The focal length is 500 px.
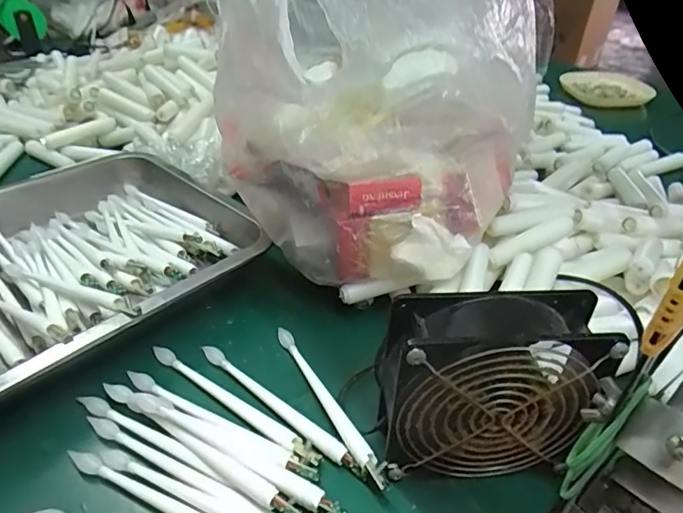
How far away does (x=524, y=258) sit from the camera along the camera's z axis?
0.402 meters

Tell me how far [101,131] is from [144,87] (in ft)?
0.263

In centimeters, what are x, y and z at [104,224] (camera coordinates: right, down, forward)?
(-23.6, -3.2, 49.5)

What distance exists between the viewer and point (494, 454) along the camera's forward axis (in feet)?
0.974

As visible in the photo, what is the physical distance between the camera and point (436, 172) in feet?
1.196

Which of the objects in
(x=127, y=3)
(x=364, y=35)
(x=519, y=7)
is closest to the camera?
(x=364, y=35)

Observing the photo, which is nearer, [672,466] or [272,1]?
[672,466]

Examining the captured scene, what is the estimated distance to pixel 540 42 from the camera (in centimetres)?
43.3

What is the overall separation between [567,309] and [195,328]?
28.2 cm

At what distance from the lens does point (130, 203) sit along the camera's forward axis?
526mm

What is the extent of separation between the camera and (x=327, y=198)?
36.3 cm

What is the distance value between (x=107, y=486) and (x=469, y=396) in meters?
0.222

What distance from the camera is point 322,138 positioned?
1.187 feet

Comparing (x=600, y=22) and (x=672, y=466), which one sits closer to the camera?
(x=672, y=466)

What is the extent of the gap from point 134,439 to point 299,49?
1.055 feet

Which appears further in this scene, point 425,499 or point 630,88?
point 630,88

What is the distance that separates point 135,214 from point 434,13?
362mm

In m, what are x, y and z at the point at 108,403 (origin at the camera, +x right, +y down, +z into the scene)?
(-0.158, 0.100, 0.338)

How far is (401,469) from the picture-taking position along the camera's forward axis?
305mm

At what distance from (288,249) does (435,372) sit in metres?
0.194

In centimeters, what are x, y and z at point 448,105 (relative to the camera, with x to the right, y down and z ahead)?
(7.6, -10.7, 35.0)

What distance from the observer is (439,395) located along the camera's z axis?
0.859 ft

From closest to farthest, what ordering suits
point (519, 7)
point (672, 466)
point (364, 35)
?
point (672, 466)
point (364, 35)
point (519, 7)
